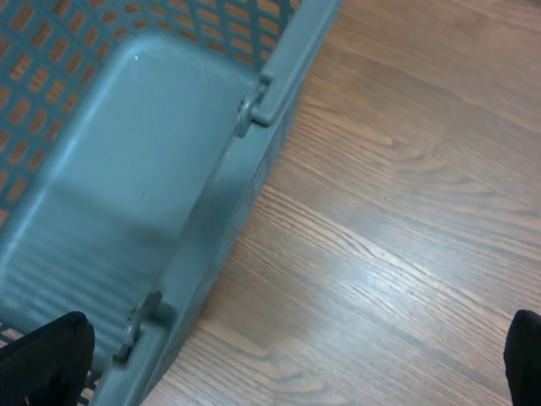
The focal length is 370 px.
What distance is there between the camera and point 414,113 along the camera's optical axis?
0.44 meters

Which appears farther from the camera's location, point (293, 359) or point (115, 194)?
point (115, 194)

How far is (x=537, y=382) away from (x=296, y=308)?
335mm

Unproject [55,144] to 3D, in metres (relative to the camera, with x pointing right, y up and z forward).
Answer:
(-0.249, 0.067, 0.435)

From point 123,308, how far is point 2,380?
0.37 metres

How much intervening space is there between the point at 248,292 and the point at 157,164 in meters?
0.18

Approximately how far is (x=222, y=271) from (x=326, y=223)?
0.425ft

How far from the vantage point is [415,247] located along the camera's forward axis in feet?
1.34

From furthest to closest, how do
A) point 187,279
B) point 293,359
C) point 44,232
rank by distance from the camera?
point 44,232 > point 293,359 > point 187,279

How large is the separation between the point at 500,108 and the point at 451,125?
0.216 ft

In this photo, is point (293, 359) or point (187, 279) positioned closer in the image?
point (187, 279)

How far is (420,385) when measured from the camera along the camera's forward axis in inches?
15.04

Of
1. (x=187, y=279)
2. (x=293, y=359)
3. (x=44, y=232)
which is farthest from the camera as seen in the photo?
(x=44, y=232)

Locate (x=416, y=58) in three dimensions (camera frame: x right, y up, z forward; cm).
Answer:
(18.4, 18.2, 45.0)

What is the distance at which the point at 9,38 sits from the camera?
0.33m

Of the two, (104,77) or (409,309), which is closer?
(409,309)

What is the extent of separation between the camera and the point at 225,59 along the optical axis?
1.441ft

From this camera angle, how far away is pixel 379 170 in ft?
1.40

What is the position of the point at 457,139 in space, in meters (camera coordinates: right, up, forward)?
(0.224, 0.076, 0.427)

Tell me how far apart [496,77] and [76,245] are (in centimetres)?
54.0

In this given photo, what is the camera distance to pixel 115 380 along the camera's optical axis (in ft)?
0.45

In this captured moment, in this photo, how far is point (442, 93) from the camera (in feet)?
1.44

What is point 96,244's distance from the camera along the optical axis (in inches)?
16.64
